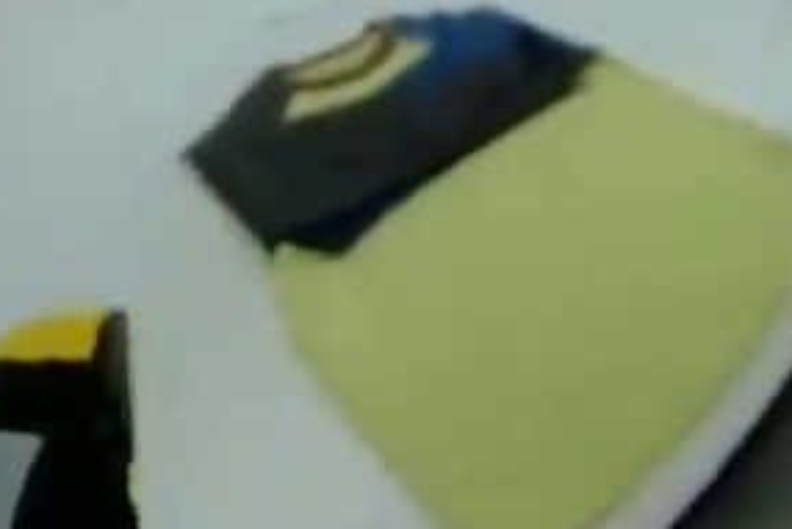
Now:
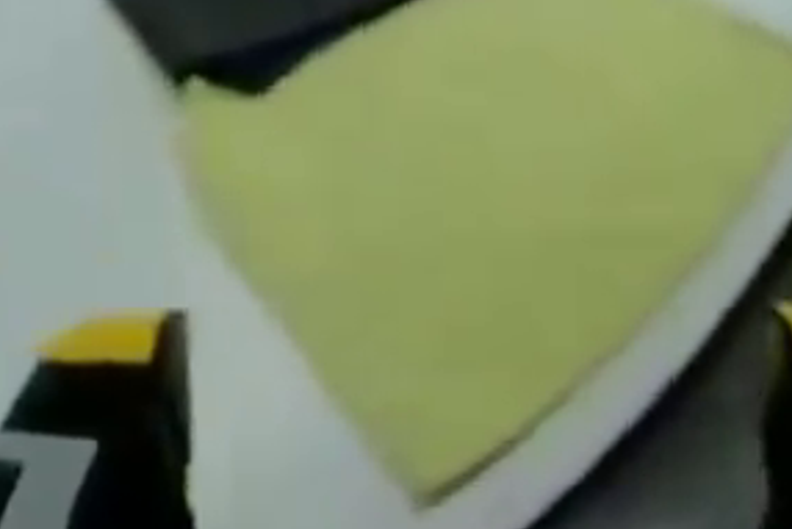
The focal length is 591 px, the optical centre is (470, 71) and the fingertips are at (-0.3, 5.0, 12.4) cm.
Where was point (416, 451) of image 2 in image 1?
out of view
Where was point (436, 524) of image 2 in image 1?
out of view
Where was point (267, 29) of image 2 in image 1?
[341, 194]
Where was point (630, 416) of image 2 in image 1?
[685, 500]
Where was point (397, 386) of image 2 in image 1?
[477, 496]
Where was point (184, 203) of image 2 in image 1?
[285, 357]
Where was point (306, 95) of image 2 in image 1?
[383, 255]
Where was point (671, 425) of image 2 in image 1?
[722, 502]
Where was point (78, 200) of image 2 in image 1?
[188, 356]
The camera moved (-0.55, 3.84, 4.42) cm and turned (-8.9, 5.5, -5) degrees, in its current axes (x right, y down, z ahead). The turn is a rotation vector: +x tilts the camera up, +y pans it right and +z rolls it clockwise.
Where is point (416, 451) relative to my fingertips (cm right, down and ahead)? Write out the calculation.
In image 1: out of view, so can't triangulate
Depth ≈ 18.3 cm
Right of the camera ≈ -2.0 cm
Down from the camera ≈ 13.9 cm
From the fingertips = (right, down, depth) - fingertips = (-2.0, 13.9, 18.3) - (-0.3, 5.0, 12.4) = (-1.7, 8.9, 5.9) cm
Between the fingers? no
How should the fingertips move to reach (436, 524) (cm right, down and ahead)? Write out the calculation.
In image 1: out of view, so can't triangulate
Depth ≈ 16.4 cm
Right of the camera ≈ -1.2 cm
Down from the camera ≈ 16.1 cm
From the fingertips = (right, down, depth) - fingertips = (-1.2, 16.1, 16.4) - (-0.3, 5.0, 12.4) = (-0.9, 11.1, 4.0) cm
Between the fingers? no
